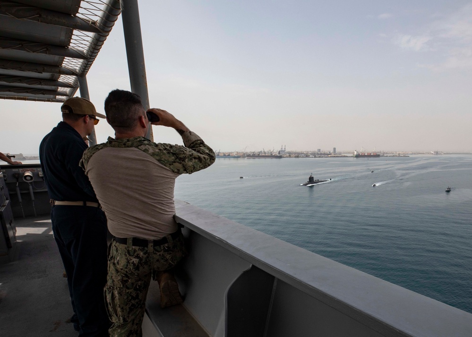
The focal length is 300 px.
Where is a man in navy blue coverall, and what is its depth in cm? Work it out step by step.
Pixel: (77, 216)
Opposite edges: (65, 101), (92, 335)
Apparent size = √((92 - 65)² + (335 - 101)²) = 236 px
Physical size ≈ 159.7 cm
Distance from the camera = focal length · physical size / apparent size = 300 · 159.7 / 236 = 203.0 cm
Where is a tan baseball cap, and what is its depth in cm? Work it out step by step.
Pixel: (80, 107)
Opposite edges: (63, 104), (106, 116)
Apparent size = √((106 - 63)² + (116 - 104)²) = 45 px
Physical size ≈ 31.4 cm
Distance from the camera = focal length · physical size / apparent size = 300 · 31.4 / 45 = 209.3 cm
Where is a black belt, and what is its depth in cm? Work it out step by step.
Pixel: (147, 241)
Opposite edges: (115, 240), (178, 237)
Apparent size = √((178 - 115)² + (240 - 237)²) = 63 px
Physical size ≈ 35.5 cm
Distance from the camera = focal length · physical size / apparent size = 300 · 35.5 / 63 = 169.0 cm
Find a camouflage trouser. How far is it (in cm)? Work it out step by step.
Pixel: (134, 282)
Opposite edges: (110, 335), (181, 233)
Apparent size = √((181 - 110)² + (335 - 233)²) = 124 px
Physical size ≈ 69.6 cm
Distance from the camera = focal length · physical size / apparent size = 300 · 69.6 / 124 = 168.4 cm
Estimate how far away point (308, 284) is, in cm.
105.4
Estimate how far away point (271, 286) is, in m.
1.479
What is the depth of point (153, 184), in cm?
157.4
